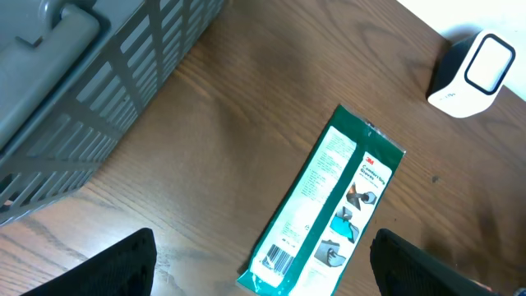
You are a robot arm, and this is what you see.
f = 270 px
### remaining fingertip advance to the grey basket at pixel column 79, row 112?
0.072 m forward.

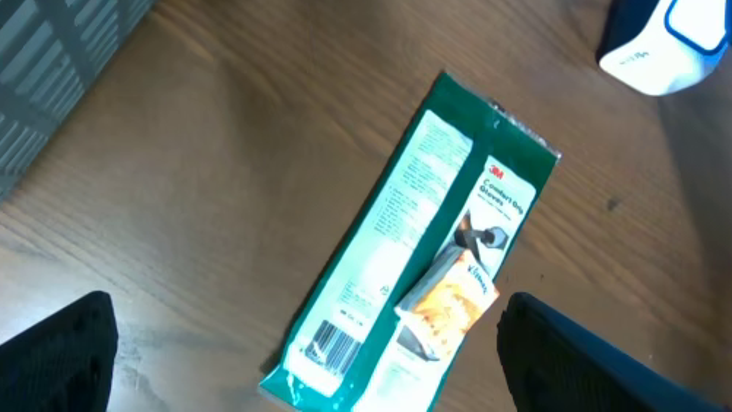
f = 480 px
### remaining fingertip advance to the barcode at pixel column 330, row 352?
0.184 m forward.

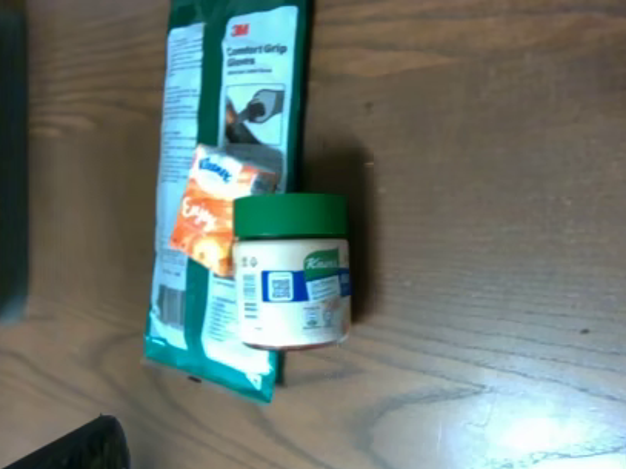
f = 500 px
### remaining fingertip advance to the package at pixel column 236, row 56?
0.292 m forward.

